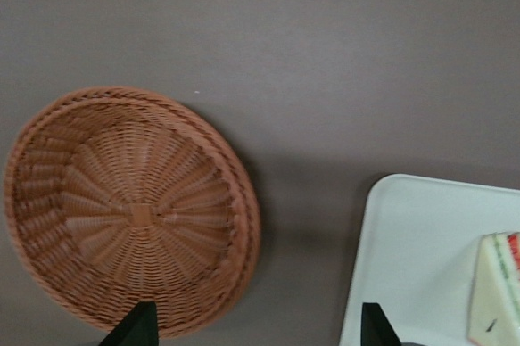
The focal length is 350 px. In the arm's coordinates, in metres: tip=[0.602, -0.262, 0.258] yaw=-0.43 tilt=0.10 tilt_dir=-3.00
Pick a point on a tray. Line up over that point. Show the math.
Tray: pixel (410, 254)
Where the gripper would land: (294, 192)
Error right in the image ≈ 0.142 m
Error up in the image ≈ -0.076 m
Image right, in the arm's axes = (cos(yaw), sin(yaw)) = (cos(-0.43), sin(-0.43)) = (0.909, -0.417)
Image up, in the arm's axes = (-sin(yaw), cos(yaw)) = (0.417, 0.909)
Move = error right × image right + error up × image up = 0.142 × (0.909, -0.417) + (-0.076) × (0.417, 0.909) = (0.097, -0.128) m
New position = tip + move = (0.602, -0.262) + (0.097, -0.128) = (0.699, -0.390) m
Length of the move = √(0.097² + (-0.128)²) = 0.161 m
Lined up before moving (within 0.02 m)? 0.161 ≥ 0.02, so no
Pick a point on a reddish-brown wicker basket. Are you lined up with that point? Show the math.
Reddish-brown wicker basket: pixel (126, 207)
Where the gripper would land: (294, 192)
Error right in the image ≈ -0.205 m
Error up in the image ≈ -0.018 m
Image right, in the arm's axes = (cos(yaw), sin(yaw)) = (cos(-0.43), sin(-0.43)) = (0.909, -0.417)
Image up, in the arm's axes = (-sin(yaw), cos(yaw)) = (0.417, 0.909)
Move = error right × image right + error up × image up = -0.205 × (0.909, -0.417) + (-0.018) × (0.417, 0.909) = (-0.194, 0.069) m
New position = tip + move = (0.602, -0.262) + (-0.194, 0.069) = (0.408, -0.193) m
Length of the move = √((-0.194)² + 0.069²) = 0.206 m
Lined up (within 0.02 m)? 0.206 ≥ 0.02, so no
